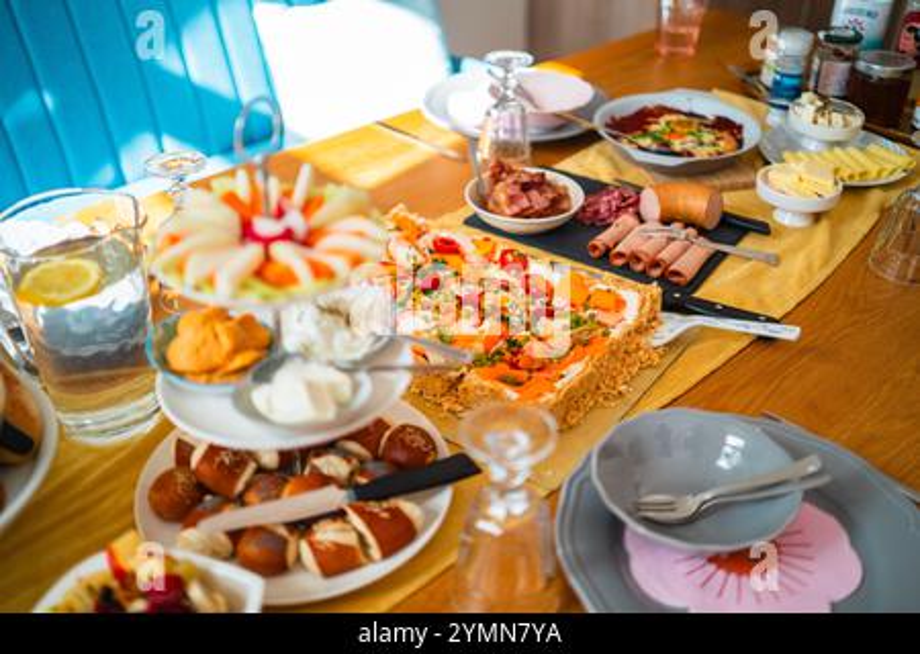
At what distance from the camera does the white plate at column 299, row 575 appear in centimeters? 95.7 cm.
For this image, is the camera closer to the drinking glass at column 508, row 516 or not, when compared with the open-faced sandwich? Yep.
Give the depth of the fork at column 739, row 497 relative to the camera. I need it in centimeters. 98.2 cm.
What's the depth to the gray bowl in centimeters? 103.1 cm.
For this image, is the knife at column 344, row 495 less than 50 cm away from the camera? Nope.
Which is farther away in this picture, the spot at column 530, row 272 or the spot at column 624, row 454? The spot at column 530, row 272.
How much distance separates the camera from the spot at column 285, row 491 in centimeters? 97.7 cm.
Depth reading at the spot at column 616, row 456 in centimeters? 101.2 cm.
